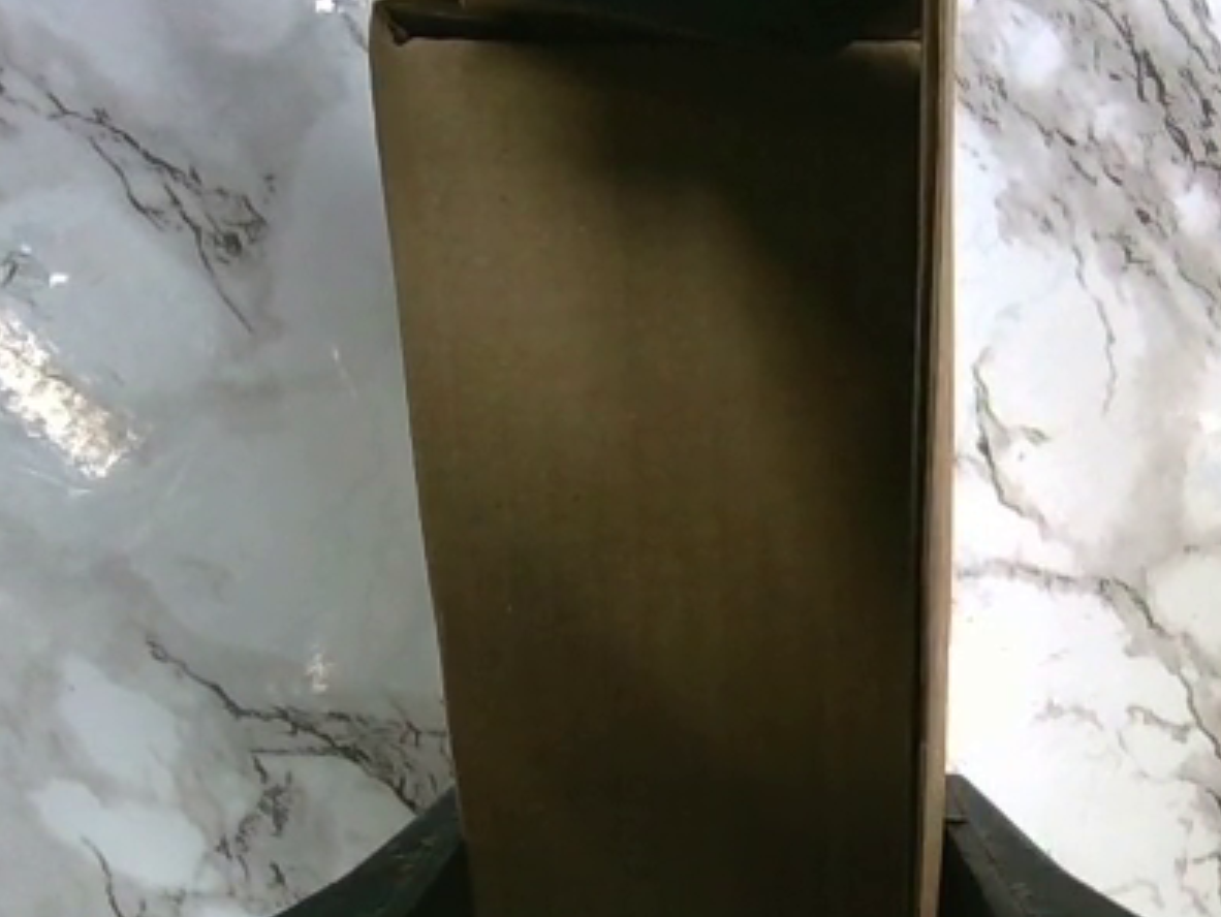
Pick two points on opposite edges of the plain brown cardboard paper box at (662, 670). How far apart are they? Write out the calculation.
Real size ≈ 4.6 cm
Edges: (444, 673), (939, 668)
Size in pixels = sqrt((939 - 444)^2 + (673 - 668)^2) = 495 px
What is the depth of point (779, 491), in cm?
10.7
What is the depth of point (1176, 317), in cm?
22.3
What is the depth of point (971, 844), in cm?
11.6
